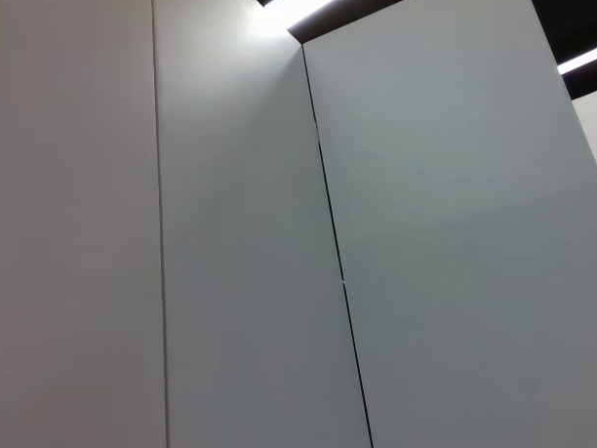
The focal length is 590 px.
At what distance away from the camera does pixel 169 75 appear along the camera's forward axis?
0.751 metres

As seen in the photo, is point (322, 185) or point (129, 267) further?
point (322, 185)

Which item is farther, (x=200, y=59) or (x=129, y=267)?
(x=200, y=59)

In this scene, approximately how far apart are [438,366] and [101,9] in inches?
27.58

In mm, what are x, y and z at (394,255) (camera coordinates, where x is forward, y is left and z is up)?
(1043, -168, -55)

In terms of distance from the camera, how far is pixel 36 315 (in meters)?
0.473

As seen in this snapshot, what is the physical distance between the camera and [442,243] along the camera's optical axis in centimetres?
100.1

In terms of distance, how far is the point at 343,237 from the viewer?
110.8 cm

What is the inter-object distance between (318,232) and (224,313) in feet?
1.211

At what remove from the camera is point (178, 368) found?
0.603 metres

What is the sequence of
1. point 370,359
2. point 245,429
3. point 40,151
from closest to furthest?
point 40,151
point 245,429
point 370,359

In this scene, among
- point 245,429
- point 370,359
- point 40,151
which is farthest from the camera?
point 370,359

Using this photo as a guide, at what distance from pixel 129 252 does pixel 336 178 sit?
625mm

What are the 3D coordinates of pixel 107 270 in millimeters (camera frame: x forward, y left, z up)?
(556, 178, -44)

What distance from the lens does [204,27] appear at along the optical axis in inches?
34.54

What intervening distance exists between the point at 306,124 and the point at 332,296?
349 mm

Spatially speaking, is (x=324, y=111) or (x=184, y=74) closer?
(x=184, y=74)

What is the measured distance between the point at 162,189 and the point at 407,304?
507mm

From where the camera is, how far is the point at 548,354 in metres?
0.867

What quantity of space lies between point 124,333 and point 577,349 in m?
0.634

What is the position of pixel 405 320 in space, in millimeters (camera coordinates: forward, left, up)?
(1001, -179, -162)

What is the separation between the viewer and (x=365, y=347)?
102.5 centimetres

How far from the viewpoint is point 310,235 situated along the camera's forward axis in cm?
100.9
